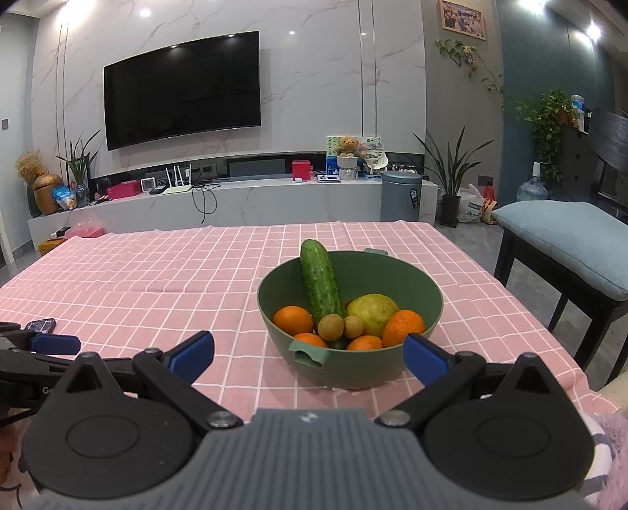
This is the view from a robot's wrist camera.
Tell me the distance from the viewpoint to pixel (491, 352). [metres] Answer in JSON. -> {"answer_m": 0.30}
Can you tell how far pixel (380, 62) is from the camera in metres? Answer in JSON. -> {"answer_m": 1.69}
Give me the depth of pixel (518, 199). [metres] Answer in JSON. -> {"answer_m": 1.94}
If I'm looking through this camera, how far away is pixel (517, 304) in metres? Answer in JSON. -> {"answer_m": 0.39}
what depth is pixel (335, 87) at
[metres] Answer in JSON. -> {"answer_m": 1.77}
